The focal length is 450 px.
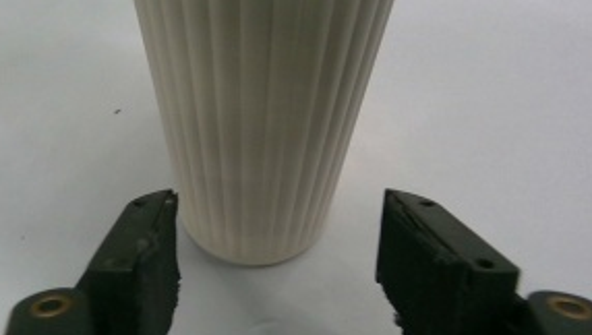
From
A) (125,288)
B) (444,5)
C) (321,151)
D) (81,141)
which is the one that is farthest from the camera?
(444,5)

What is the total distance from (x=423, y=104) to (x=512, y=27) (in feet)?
0.239

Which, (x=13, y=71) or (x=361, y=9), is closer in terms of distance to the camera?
(x=361, y=9)

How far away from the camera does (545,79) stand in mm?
220

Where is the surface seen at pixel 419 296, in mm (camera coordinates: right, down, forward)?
(23, 24, 86)

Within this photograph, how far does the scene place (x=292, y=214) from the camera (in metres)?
0.131

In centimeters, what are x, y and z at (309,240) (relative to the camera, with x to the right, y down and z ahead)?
(0.4, 2.5, 15.4)

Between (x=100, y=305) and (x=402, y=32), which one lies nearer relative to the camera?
(x=100, y=305)

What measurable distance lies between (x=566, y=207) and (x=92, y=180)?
18.0 cm

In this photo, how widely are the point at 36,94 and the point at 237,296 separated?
0.129 metres

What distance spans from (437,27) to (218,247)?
160 mm

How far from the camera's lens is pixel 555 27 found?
241 mm

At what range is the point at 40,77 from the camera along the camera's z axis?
0.194 metres

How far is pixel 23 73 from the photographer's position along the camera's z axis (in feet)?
0.637

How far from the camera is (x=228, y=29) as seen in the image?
7.1 cm

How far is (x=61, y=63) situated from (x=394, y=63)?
0.506 feet

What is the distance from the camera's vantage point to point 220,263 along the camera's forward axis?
15.2 cm

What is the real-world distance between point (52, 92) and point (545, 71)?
22.2 centimetres

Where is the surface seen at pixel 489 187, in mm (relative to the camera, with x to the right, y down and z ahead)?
(73, 8, 183)

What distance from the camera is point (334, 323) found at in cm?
14.5

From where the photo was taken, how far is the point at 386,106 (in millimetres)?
202

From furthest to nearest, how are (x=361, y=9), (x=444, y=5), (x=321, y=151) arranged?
1. (x=444, y=5)
2. (x=321, y=151)
3. (x=361, y=9)

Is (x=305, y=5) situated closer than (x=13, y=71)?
Yes
